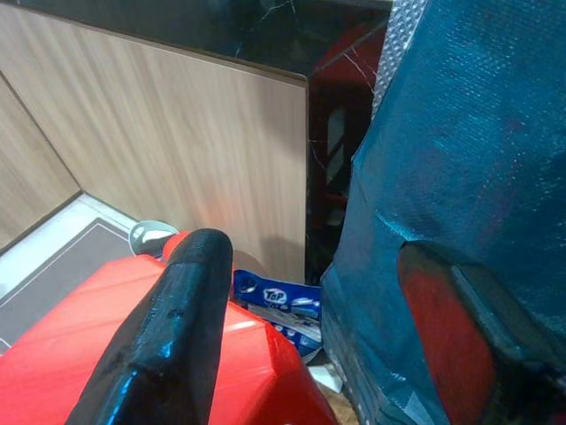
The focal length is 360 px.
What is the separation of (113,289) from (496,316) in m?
0.44

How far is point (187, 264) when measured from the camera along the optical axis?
0.07 meters

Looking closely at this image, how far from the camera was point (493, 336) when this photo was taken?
0.06 metres

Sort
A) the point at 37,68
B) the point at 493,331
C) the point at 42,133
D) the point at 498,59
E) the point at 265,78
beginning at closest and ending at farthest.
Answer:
the point at 493,331
the point at 498,59
the point at 265,78
the point at 37,68
the point at 42,133

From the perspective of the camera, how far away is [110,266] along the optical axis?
0.41 metres

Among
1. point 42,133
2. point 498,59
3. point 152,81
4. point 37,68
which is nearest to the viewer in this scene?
point 498,59

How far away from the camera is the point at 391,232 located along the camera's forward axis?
325 millimetres

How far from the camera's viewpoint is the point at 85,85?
0.71 m

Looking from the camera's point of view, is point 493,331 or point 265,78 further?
point 265,78

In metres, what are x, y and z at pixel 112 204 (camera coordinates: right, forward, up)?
(-0.571, 1.126, 0.022)

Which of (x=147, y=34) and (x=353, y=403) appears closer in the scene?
(x=147, y=34)

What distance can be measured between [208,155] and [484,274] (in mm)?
610

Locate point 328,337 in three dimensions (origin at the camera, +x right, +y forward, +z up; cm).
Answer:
(7.1, 64.7, -23.1)

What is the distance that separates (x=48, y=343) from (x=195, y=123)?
0.38 metres

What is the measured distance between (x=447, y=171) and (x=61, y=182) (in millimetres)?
1214

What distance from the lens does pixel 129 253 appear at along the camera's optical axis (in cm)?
104.0

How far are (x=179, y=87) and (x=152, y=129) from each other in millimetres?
167

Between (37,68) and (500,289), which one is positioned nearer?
(500,289)

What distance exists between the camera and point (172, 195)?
0.84 meters

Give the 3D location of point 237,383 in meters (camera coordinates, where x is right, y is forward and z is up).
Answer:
(-0.045, 0.299, -0.147)

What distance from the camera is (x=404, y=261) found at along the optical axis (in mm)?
100

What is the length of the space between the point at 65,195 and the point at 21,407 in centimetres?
98.6

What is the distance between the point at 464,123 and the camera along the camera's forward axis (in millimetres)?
227
